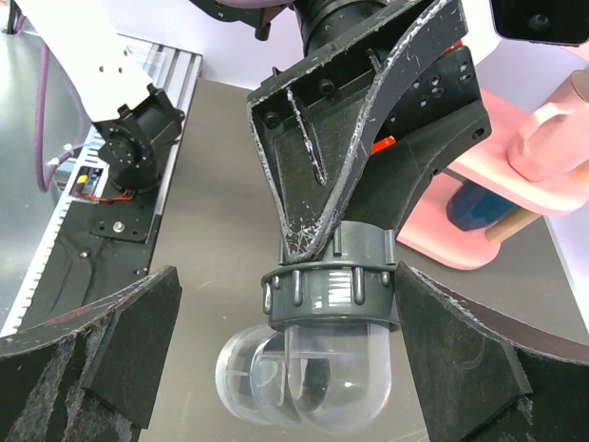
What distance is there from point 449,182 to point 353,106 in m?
0.573

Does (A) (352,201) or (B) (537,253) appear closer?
(A) (352,201)

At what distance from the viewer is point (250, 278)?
0.506 m

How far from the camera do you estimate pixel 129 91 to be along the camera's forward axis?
396mm

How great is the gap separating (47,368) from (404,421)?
0.488 meters

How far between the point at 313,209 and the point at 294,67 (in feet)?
0.222

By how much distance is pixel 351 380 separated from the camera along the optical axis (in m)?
0.144

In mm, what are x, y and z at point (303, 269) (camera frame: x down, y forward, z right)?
(19, 148, 4)

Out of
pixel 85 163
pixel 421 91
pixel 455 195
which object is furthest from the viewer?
pixel 455 195

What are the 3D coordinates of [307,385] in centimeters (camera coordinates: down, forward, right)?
(6.5, 14.7, 0.5)

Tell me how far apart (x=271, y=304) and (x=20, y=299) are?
39.6cm

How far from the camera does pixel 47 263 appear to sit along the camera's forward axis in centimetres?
44.0

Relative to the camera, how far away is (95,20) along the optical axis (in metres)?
0.360

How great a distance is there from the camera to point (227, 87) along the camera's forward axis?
2.255 ft

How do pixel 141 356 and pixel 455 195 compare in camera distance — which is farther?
pixel 455 195

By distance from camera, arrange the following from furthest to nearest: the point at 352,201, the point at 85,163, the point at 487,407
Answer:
the point at 85,163
the point at 352,201
the point at 487,407

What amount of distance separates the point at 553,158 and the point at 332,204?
15.49 inches

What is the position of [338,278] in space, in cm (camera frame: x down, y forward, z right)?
(2.2, 14.4, 1.7)

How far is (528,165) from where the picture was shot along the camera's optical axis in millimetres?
444

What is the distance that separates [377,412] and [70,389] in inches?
4.47

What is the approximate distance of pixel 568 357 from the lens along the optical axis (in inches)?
2.54

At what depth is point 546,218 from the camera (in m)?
0.743

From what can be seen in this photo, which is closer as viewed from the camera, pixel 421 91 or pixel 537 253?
pixel 421 91
